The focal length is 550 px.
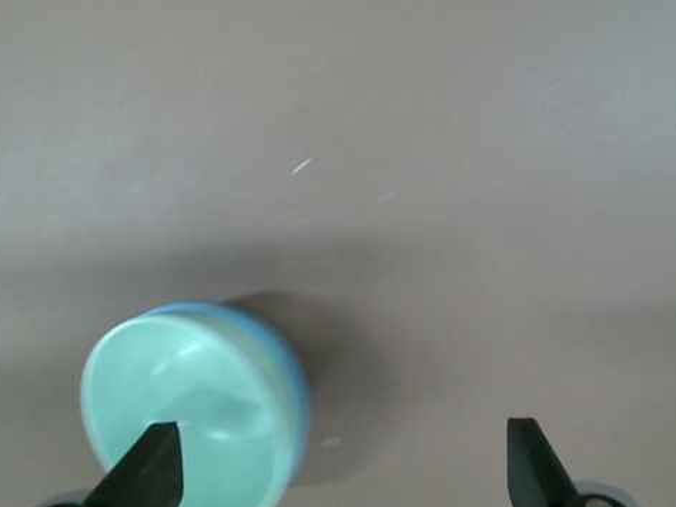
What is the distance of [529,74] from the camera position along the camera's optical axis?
31.2 cm

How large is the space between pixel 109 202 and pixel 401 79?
21.3cm

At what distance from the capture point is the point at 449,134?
32.8 centimetres

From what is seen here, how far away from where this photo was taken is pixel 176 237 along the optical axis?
1.240ft

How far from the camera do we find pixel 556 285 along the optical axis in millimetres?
327

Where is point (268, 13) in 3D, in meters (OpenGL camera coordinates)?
(-0.043, 0.150, -0.342)

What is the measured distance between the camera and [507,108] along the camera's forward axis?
31.8cm

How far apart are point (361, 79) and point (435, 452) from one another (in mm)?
243

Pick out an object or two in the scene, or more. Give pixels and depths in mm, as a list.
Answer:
- green bowl (188, 422): 347 mm

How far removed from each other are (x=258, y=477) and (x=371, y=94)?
235mm

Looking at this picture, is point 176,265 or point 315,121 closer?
point 315,121

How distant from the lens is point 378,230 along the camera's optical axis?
346 millimetres

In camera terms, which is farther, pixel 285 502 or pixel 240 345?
pixel 285 502

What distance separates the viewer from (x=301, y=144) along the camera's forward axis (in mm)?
350

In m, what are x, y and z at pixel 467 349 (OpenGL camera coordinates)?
(0.082, -0.061, -0.345)

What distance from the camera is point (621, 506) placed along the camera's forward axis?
0.102 metres

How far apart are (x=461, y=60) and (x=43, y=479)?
1.378 ft

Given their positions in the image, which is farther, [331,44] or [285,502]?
[285,502]
